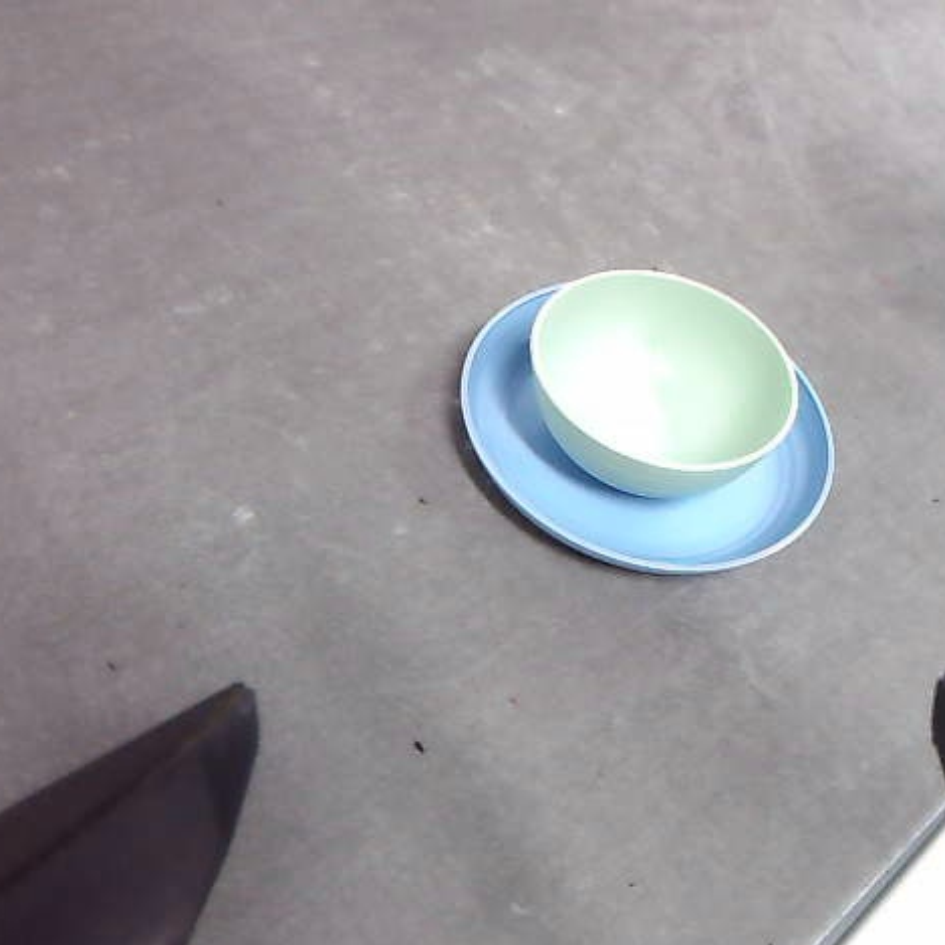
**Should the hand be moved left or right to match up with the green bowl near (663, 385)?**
Right, judging by the image.

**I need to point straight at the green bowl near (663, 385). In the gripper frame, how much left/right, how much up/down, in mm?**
Move 36 millimetres to the right and 59 millimetres down.

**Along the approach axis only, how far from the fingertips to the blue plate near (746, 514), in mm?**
It's 330 millimetres.

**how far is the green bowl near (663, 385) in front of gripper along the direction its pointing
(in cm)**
Roughly 40.3 centimetres.

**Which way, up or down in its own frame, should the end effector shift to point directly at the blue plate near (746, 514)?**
It's down.

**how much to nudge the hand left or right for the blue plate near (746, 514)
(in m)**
Best guess: 0.074 metres to the right.

